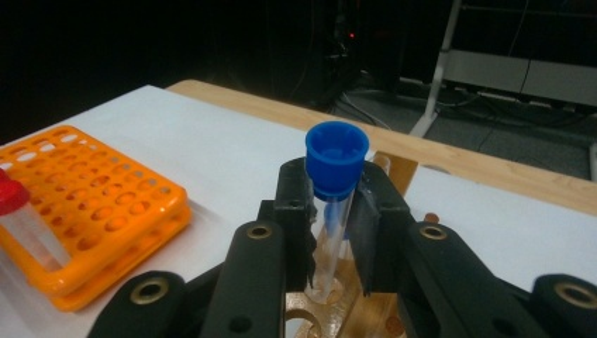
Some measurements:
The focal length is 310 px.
Q1. In terms of distance from the camera, by what margin does the surface at (133, 49) exceed the blue cap at (335, 164), in inches? Leave out the unit.
A1. 44.8

Q2. If I'm looking through this camera, how far away is the surface at (233, 86), in inches? Leave out the unit.
A2. 66.0

Q3. please estimate depth for the surface at (394, 180)
Measure in inches. Leave out the unit.
A3. 9.0

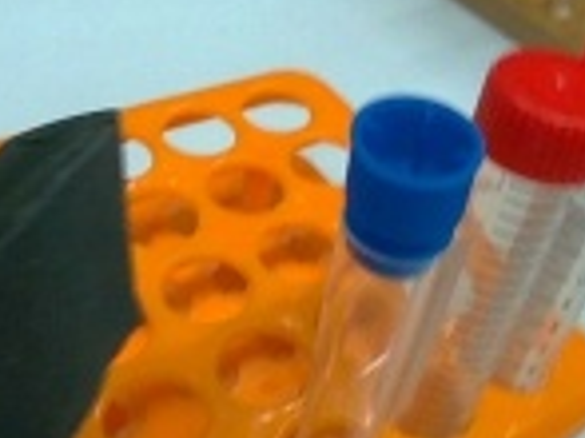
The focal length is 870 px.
Q4. If I'm looking through this camera, how far away is the blue-capped tube at (388, 272), in inches? Leave out the unit.
A4. 4.2

Q5. please estimate depth for the surface at (101, 344)
Measure in inches. Leave out the unit.
A5. 3.7

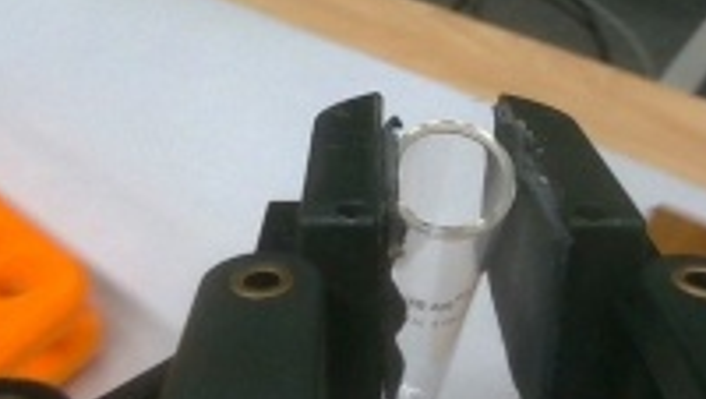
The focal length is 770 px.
Q6. If I'm looking through this camera, how far away is the surface at (171, 33), in inches? Leave out the unit.
A6. 17.3

Q7. please estimate depth for the surface at (351, 213)
Measure in inches. Leave out the unit.
A7. 3.0

